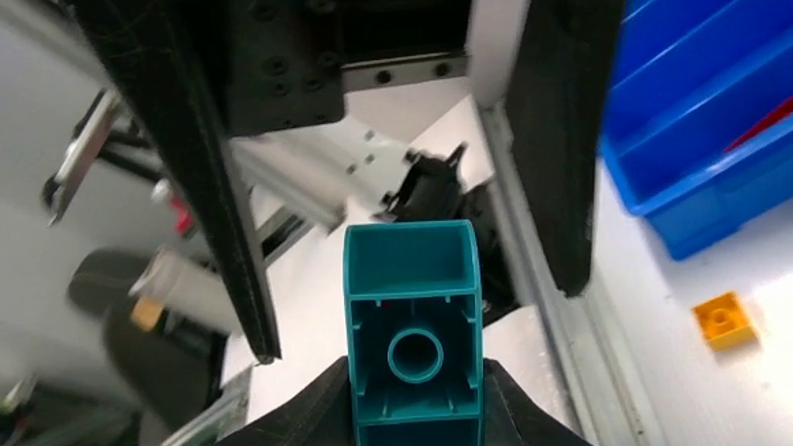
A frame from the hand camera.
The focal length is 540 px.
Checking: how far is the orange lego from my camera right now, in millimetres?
385 millimetres
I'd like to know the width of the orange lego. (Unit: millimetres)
32 millimetres
